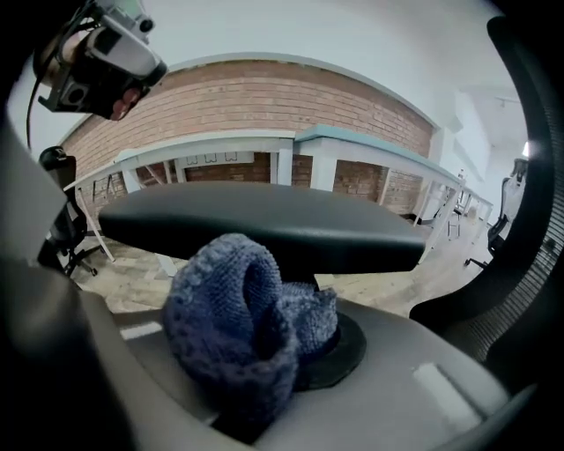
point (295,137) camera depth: 43 centimetres
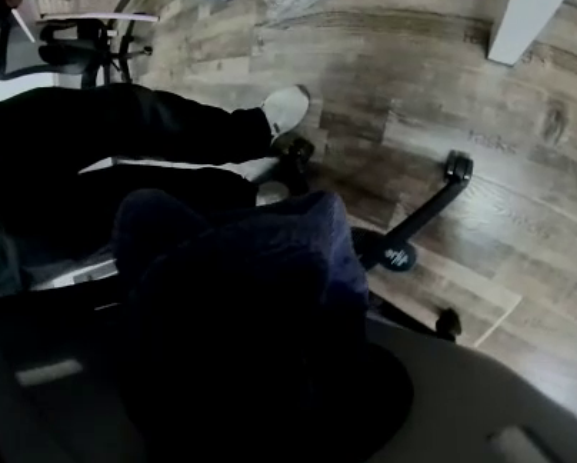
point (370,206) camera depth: 53 centimetres
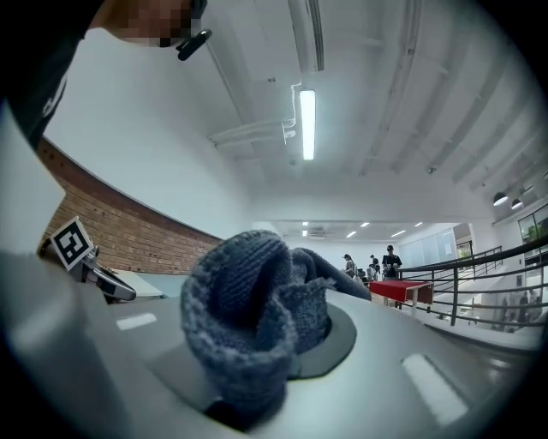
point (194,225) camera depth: 160 centimetres
